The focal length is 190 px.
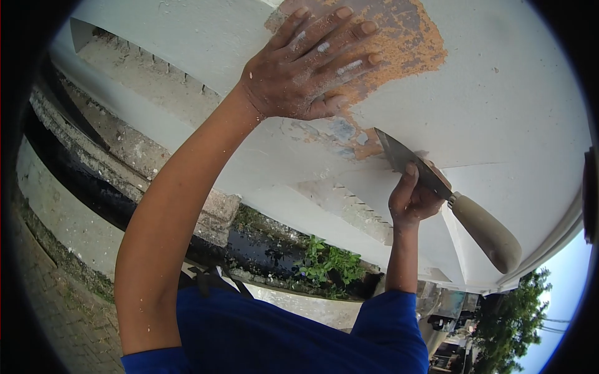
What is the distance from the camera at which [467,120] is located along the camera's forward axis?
13.2 cm

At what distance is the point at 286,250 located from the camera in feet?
6.925

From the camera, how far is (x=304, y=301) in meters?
1.665

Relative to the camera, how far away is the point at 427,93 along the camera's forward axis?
0.134 meters

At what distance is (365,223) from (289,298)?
1.064 meters

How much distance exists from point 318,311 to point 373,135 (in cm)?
205.8

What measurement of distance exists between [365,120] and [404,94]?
0.210 ft

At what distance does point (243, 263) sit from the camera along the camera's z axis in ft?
5.729

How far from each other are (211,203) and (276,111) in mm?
933

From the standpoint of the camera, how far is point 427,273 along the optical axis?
2090 millimetres

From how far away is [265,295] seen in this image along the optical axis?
54.84 inches

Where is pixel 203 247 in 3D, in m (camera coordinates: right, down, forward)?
(-0.908, 0.472, 1.508)

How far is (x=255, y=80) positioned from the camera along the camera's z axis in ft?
0.554

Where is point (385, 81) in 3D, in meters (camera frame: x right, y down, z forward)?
(0.076, -0.107, 0.146)

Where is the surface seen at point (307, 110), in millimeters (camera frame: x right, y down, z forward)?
(3, -92, 195)

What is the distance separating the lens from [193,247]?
138.9cm

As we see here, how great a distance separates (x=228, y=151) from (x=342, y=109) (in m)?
0.137
